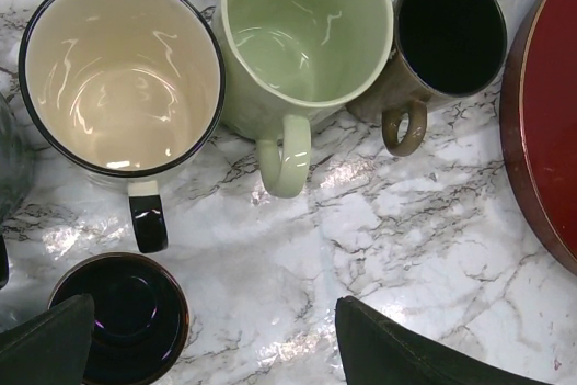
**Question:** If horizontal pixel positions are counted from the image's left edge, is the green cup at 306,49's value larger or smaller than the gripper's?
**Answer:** larger

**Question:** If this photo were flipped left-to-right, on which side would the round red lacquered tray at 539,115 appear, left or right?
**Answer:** left

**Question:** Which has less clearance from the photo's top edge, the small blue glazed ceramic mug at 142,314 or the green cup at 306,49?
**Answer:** the green cup

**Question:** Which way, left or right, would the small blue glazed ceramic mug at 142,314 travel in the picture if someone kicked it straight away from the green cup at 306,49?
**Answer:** left

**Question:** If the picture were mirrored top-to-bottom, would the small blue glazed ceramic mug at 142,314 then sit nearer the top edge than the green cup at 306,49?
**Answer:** yes

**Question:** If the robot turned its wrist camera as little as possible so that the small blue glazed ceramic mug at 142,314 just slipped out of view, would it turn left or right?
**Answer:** right

